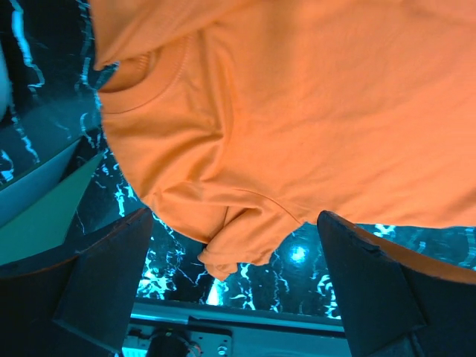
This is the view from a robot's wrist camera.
Prompt: To shift the view from the bunched sleeve @ (238, 246) toward the collar @ (145, 82), should the camera pan right or left?
Response: left

Prompt: Once the picture is rotated 180 degrees, which would have the smaller top-origin y pixel value, the collar @ (145, 82) or the bunched sleeve @ (238, 246)?
Response: the bunched sleeve

Prompt: To avoid crossing, the arm entering from the image's left edge should take which object, the collar @ (145, 82) or the bunched sleeve @ (238, 246)?
Response: the collar

